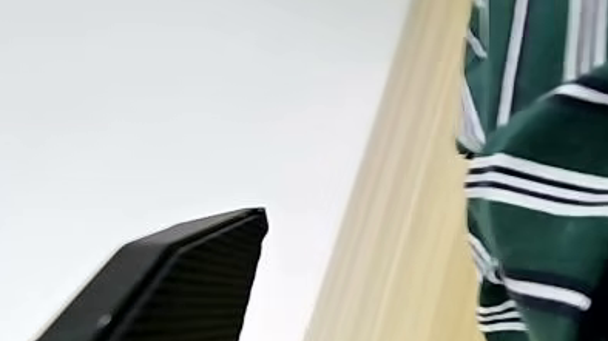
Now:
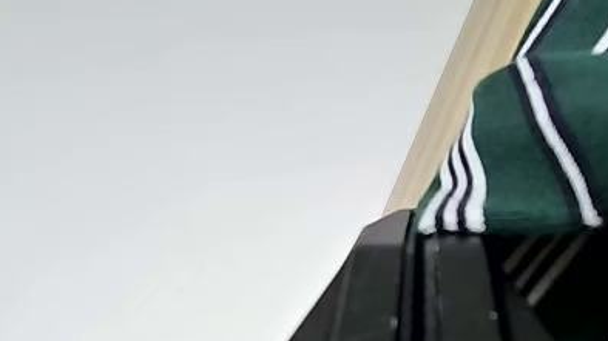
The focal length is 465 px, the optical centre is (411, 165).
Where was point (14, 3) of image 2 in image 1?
out of view
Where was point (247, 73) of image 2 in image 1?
[170, 191]
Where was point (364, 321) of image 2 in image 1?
on the gripper
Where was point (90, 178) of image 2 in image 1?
out of view
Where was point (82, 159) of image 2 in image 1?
out of view
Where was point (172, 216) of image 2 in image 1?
out of view
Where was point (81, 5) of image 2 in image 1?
out of view
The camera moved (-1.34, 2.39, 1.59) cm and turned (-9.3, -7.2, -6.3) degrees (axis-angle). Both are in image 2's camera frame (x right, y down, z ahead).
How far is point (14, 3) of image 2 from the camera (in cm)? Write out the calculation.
Same point in image 1: out of view, so can't triangulate
Depth by eye: about 55.0 cm
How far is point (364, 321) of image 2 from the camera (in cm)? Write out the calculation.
Same point in image 1: it moves with the camera, so can't triangulate
Depth by eye: about 6.3 cm
